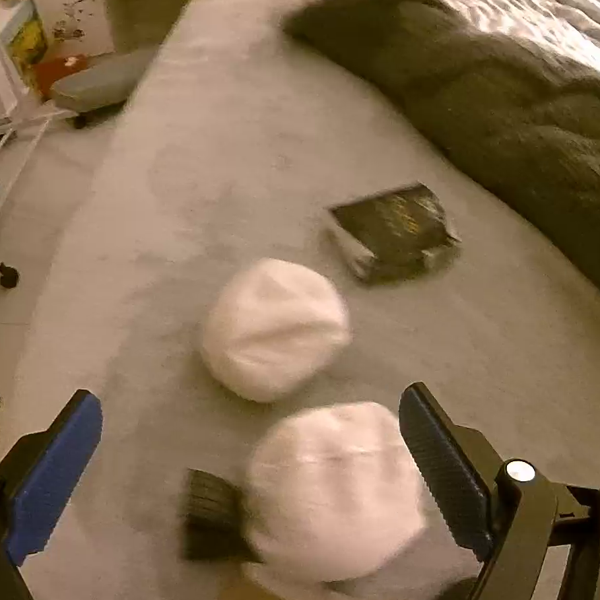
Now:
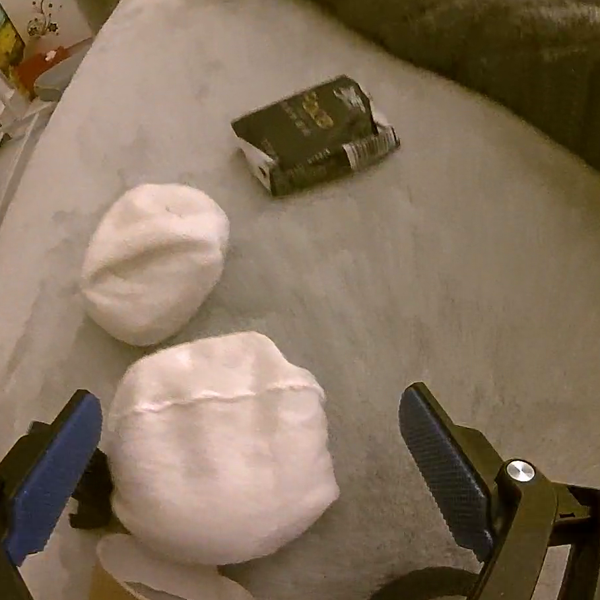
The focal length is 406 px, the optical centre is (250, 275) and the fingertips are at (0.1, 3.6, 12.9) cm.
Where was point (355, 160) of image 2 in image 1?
[431, 264]
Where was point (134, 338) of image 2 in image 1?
[258, 396]
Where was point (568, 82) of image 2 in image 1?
[596, 223]
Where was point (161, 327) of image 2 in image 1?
[285, 390]
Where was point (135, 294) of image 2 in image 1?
[275, 361]
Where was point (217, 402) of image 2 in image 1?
[361, 455]
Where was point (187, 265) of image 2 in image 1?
[323, 342]
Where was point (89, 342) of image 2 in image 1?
[190, 389]
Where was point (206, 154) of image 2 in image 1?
[295, 228]
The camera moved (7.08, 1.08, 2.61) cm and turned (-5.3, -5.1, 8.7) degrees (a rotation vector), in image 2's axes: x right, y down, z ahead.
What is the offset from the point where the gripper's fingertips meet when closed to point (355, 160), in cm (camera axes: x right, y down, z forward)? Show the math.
In image 1: (431, 264)
Lens distortion: too large to triangulate
Estimated depth ≈ 18.1 cm
Right of the camera ≈ 4.9 cm
Down from the camera ≈ -5.4 cm
Offset = (right, down, depth) − fingertips = (4.9, -5.4, 18.1) − (0.1, 3.6, 12.9) = (4.8, -9.0, 5.2) cm
Would the fingertips close on that exact spot? no
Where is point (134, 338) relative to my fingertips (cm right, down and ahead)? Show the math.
In image 1: (258, 396)
Lens distortion: small
Without the rotation = (258, 396) rotated by (5.3, 5.1, -8.7) degrees = (309, 352)
Shift in x = 309 − 134 = 175 px
Pixels from centre = 309 − 250 = 59 px
Depth = (focal length × move right − pixels from centre × move ahead) / shift = (406 × 7.08 − 59 × 2.61) / 175 = (2874.48 − 153.99) / 175 = 2720.49 / 175 = 15.5 cm
Right of the camera ≈ -4.6 cm
Down from the camera ≈ 2.5 cm
Offset = (right, down, depth) − fingertips = (-4.6, 2.5, 15.5) − (0.1, 3.6, 12.9) = (-4.7, -1.1, 2.6) cm
Would the fingertips close on that exact spot? no
